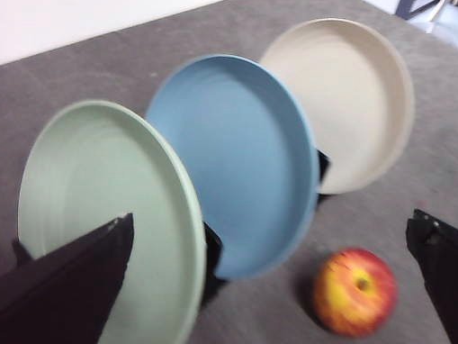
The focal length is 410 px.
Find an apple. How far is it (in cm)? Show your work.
Location: (354, 284)
Edge pixels: (322, 323), (383, 262)
Size in pixels = sqrt((383 - 322)**2 + (323 - 262)**2) = 86 px
True size ~ 7.7 cm
Depth = focal length * true size / size in pixels = 410 * 7.7 / 86 = 36.7 cm
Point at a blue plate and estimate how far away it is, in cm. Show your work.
Location: (235, 126)
Edge pixels: (199, 59), (287, 256)
Size in pixels = sqrt((287 - 199)**2 + (256 - 59)**2) = 216 px
True size ~ 19.8 cm
Depth = focal length * true size / size in pixels = 410 * 19.8 / 216 = 37.6 cm
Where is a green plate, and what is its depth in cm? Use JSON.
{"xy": [99, 165], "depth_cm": 34.1}
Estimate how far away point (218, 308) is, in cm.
39.0
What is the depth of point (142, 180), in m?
0.321
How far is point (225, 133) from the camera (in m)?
0.401
